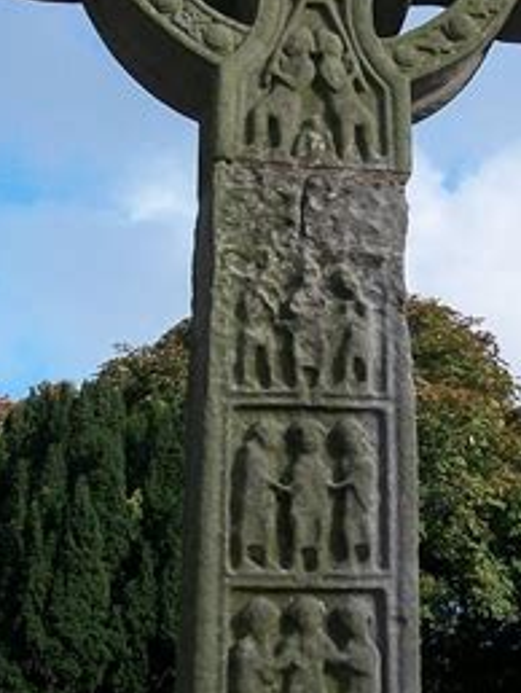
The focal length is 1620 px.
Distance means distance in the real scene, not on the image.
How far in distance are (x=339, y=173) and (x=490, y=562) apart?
1800 centimetres

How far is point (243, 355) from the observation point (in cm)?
439

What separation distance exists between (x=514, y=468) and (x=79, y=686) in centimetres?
878

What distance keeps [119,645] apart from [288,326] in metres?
14.2

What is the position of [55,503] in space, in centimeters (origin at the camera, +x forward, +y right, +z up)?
(1887, -239, -182)

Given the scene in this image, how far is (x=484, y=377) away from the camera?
25788mm

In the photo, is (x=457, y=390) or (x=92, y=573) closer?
(x=92, y=573)

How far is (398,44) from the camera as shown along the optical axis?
4.79 metres

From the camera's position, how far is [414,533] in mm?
4304

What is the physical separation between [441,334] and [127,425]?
7.41m

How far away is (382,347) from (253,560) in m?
0.70

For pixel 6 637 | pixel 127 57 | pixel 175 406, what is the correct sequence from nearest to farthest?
pixel 127 57, pixel 6 637, pixel 175 406

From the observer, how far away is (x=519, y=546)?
2305cm

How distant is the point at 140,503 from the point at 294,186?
15.3 metres

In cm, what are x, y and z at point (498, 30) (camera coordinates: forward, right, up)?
(498, 73, 97)

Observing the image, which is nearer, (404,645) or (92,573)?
(404,645)

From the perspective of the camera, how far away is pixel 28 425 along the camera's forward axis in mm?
20080

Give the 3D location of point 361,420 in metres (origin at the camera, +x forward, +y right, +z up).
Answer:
(4.37, 0.27, -0.20)

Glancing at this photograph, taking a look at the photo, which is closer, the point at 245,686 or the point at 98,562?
the point at 245,686

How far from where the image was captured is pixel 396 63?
188 inches

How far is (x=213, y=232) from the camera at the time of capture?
4517 mm

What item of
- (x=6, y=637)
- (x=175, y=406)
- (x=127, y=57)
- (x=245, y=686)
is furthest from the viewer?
(x=175, y=406)

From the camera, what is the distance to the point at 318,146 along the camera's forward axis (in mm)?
4650
